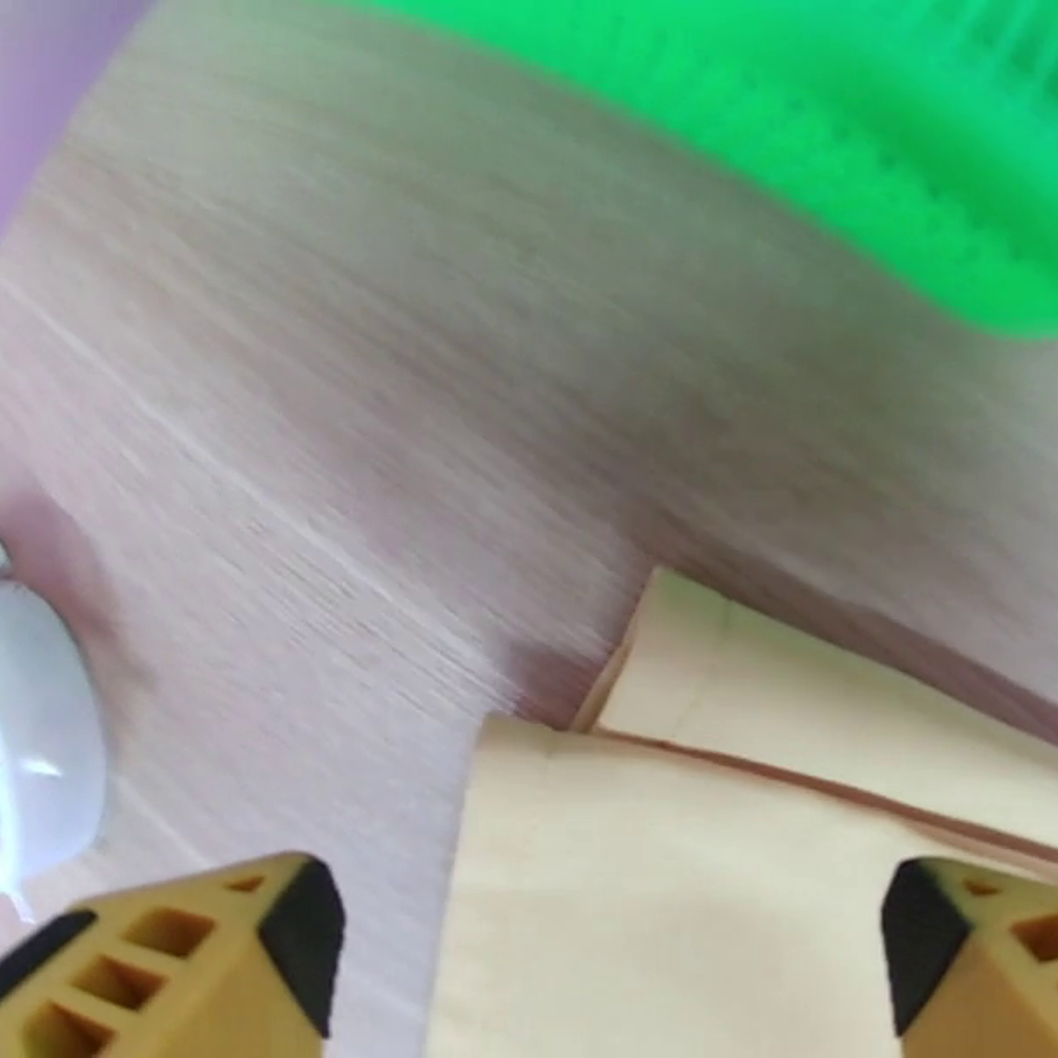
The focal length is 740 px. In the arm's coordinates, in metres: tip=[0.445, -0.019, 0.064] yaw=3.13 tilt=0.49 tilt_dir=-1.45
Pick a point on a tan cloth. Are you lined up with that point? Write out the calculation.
Tan cloth: at (672, 872)
Where the gripper would land: (632, 780)
Offset right in the image ≈ 0.008 m
Offset up in the image ≈ -0.022 m
Image right, in the arm's axes = (cos(yaw), sin(yaw)) = (cos(3.13), sin(3.13)) = (-1.000, 0.012)
Image up, in the arm's axes = (-sin(yaw), cos(yaw)) = (-0.012, -1.000)
Move = offset right × image right + offset up × image up = 0.008 × (-1.000, 0.012) + (-0.022) × (-0.012, -1.000) = (-0.008, 0.022) m
New position = tip + move = (0.445, -0.019) + (-0.008, 0.022) = (0.437, 0.003) m
Length of the move = √((-0.008)² + 0.022²) = 0.023 m
Lined up (within 0.02 m)? 0.023 ≥ 0.02, so no
